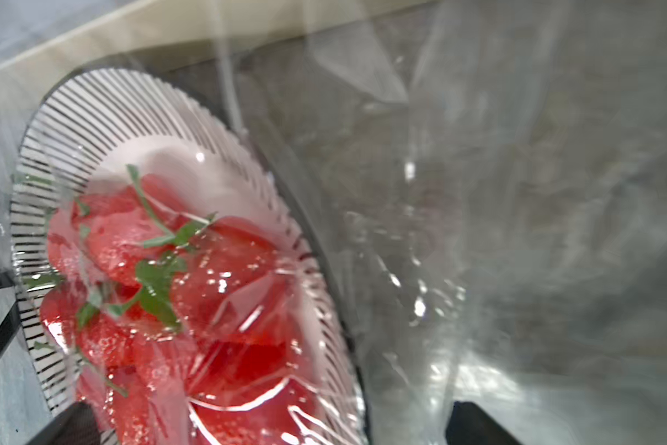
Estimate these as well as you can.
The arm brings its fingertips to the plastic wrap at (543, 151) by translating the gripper 3 in to the right, 2 in up and 1 in forward.
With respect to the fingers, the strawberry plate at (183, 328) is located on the left.
